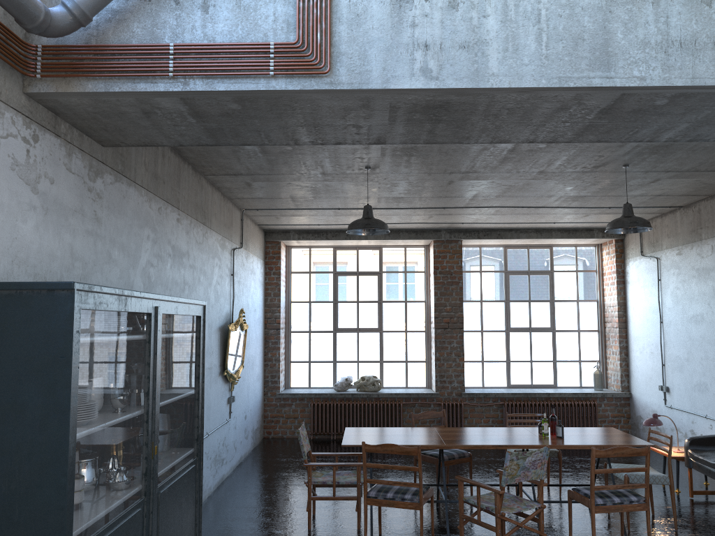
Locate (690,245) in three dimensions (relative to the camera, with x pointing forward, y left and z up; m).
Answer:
(9.31, -5.00, 0.34)

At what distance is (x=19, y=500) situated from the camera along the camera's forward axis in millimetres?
2820

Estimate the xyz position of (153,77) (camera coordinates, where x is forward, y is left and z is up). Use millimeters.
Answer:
(3546, 1170, 1094)

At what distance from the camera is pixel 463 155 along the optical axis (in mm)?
6652

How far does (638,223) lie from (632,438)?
2299 mm

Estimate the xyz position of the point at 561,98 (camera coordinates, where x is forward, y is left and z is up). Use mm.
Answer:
(3678, -1209, 1006)

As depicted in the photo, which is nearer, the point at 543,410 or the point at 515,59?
the point at 515,59

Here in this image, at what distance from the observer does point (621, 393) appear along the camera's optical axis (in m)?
11.4

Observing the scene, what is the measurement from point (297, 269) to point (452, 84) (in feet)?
30.6

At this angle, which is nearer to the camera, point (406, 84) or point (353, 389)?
point (406, 84)

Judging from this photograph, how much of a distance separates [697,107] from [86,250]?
414 cm

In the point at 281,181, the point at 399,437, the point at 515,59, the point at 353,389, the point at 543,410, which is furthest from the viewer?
the point at 353,389

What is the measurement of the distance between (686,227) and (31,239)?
29.6 ft

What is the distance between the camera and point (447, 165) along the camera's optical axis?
277 inches

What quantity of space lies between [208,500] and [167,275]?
3.02 meters

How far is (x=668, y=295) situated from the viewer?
9989 millimetres

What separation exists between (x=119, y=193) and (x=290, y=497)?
4402 mm

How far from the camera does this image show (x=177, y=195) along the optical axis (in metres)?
6.41

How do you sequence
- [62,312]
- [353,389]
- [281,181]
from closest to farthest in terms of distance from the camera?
[62,312]
[281,181]
[353,389]

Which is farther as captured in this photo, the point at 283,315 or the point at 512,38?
the point at 283,315

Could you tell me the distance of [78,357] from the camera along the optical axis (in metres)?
2.97

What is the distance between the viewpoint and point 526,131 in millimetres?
4303

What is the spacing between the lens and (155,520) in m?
4.02
